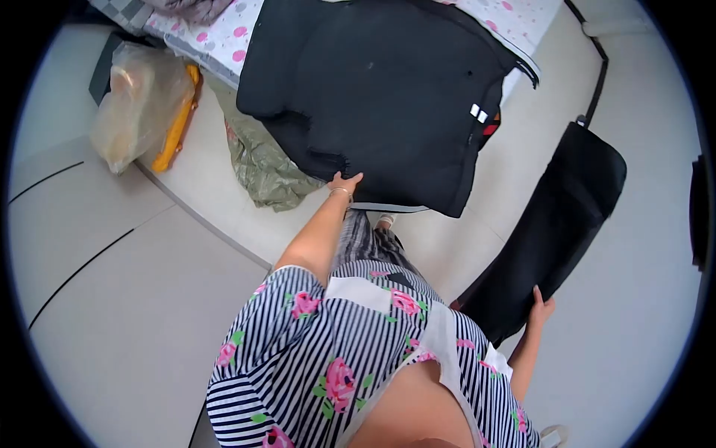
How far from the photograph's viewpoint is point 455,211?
0.781 m

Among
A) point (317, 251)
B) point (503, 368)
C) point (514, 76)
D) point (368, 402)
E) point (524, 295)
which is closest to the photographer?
point (368, 402)

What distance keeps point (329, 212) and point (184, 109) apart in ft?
3.953

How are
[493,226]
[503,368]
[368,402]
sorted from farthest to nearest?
[493,226] > [503,368] > [368,402]

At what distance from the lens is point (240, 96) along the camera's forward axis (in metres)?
0.542

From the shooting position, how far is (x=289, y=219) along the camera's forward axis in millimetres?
1250

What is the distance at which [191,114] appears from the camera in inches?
40.89

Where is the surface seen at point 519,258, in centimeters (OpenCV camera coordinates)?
(43.4, 12.6, 49.8)

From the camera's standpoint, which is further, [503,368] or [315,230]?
[315,230]

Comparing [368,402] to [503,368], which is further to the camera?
[503,368]

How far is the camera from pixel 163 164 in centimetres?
107.8

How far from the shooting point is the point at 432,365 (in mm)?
214

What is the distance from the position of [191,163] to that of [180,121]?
31.5cm

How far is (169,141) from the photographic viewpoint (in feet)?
3.289

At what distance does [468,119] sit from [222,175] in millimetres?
1288

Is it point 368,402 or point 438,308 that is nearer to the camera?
point 368,402

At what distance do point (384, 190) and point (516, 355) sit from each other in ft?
1.886

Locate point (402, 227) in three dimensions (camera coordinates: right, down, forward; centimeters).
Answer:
(25.7, 9.3, 132.0)

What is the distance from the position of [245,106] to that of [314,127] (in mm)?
230

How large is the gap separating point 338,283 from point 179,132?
1.405m

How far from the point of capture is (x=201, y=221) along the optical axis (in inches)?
51.83

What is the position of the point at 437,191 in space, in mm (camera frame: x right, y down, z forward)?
(246, -65, 690)

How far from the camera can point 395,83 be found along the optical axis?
0.563 metres
